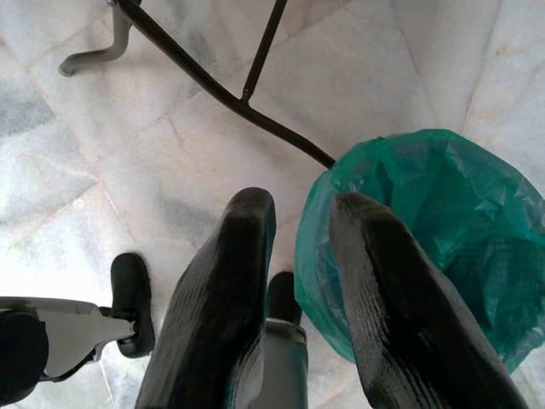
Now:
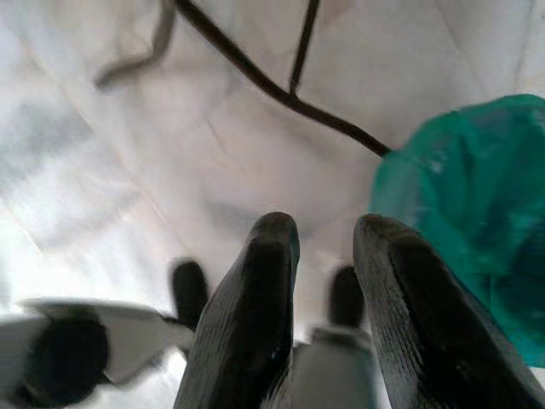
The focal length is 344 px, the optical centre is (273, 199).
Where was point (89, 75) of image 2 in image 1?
[56, 62]
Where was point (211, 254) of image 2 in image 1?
[159, 249]
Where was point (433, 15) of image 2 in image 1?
[397, 39]
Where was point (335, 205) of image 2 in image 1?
[284, 213]
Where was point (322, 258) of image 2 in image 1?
hidden
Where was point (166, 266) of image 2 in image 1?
[113, 257]
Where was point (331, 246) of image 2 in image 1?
[276, 252]
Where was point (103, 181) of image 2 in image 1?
[60, 167]
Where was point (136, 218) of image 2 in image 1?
[90, 207]
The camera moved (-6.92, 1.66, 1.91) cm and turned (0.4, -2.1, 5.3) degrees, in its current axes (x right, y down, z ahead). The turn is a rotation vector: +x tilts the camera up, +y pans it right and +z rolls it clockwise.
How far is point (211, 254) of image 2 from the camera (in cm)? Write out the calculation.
Match in image 1: (159, 249)
Lens distortion: small
Corrected for the turn = (159, 249) rotated by (-0.4, 2.1, -5.3) degrees = (178, 261)
Parallax in x = 178 - 211 = -33 px
Pixels from centre = 178 - 273 = -95 px
Depth = (focal length * move right - pixels from centre * move ahead) / parallax = (344 * (-6.92) - (-95) * 1.91) / (-33) = (-2380.48 - (-181.45)) / (-33) = -2199.03 / (-33) = 66.6 cm
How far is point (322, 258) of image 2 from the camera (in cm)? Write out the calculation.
Match in image 1: hidden, so can't triangulate
Depth ~ 63.6 cm
